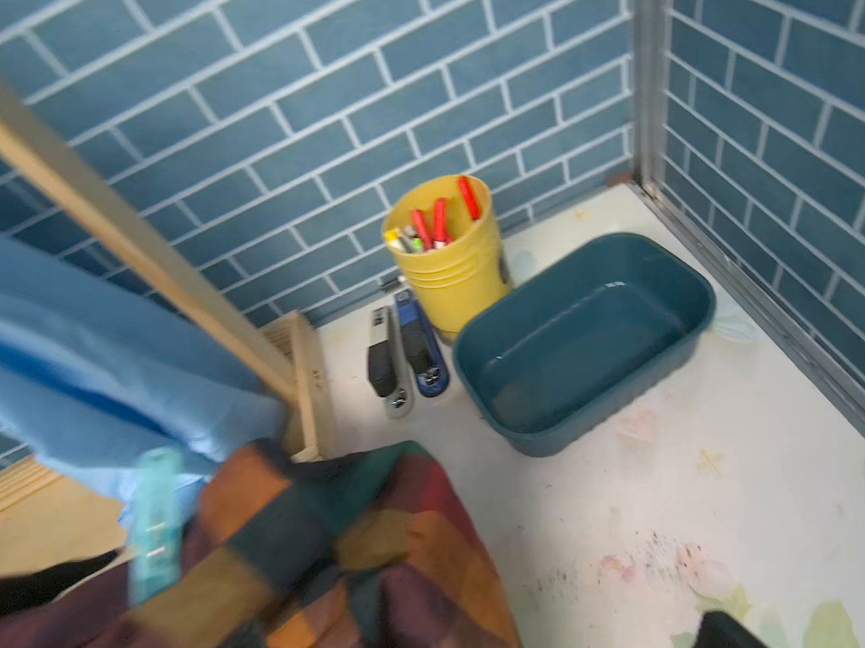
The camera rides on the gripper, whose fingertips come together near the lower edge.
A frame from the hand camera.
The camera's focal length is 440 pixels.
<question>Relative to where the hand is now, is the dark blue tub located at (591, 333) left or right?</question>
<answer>right</answer>
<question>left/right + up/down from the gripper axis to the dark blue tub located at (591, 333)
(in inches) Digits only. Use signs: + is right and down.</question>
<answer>[5.2, 3.5]</answer>
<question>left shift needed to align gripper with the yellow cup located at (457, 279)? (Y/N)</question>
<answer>Y</answer>
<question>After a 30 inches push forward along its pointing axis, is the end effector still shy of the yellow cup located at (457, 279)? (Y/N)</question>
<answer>N</answer>
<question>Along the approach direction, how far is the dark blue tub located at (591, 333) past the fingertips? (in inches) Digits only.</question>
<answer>16.5</answer>
